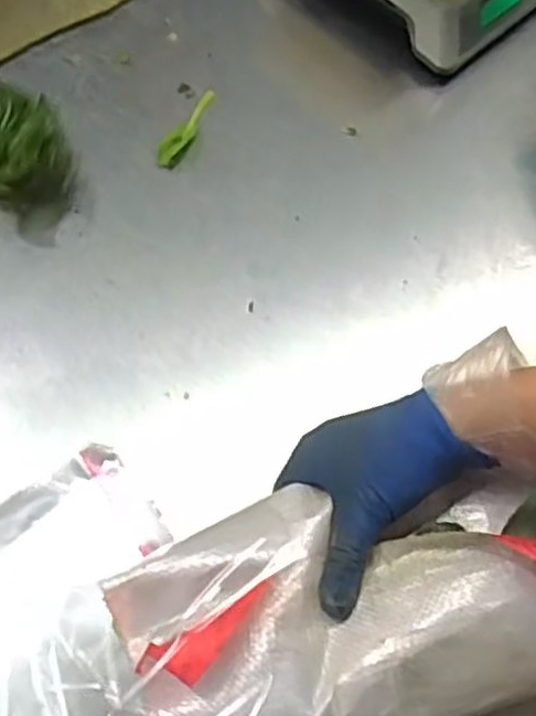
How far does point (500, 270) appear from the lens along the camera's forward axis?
0.597 metres

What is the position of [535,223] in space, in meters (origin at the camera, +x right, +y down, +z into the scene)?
(0.208, -0.105, 0.619)

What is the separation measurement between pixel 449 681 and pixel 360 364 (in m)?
0.236

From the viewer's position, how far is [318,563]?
41.2 centimetres

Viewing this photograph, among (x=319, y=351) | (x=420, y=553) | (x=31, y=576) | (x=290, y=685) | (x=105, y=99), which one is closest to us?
(x=290, y=685)

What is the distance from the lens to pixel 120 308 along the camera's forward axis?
564 millimetres

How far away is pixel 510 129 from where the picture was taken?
662 millimetres

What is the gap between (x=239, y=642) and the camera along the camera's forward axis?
38.5 cm

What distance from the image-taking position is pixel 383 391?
1.865ft

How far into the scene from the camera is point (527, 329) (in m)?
0.580

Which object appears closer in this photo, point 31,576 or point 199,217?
point 31,576

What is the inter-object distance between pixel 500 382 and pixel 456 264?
0.213 meters

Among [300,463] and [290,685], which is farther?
[300,463]

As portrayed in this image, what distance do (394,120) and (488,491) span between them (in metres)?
0.346

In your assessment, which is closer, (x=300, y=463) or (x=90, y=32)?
(x=300, y=463)

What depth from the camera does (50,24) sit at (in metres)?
0.674

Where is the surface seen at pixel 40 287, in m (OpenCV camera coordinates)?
(-0.172, -0.053, 0.570)

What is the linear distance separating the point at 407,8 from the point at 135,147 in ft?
0.792

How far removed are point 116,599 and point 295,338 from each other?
237 mm

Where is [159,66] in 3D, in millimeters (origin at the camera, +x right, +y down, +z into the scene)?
(-95, -254, 661)

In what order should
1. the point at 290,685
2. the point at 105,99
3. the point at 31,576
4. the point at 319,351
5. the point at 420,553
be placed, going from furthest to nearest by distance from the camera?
the point at 105,99
the point at 319,351
the point at 31,576
the point at 420,553
the point at 290,685

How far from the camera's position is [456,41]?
0.643 metres

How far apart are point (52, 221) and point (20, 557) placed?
0.257 meters
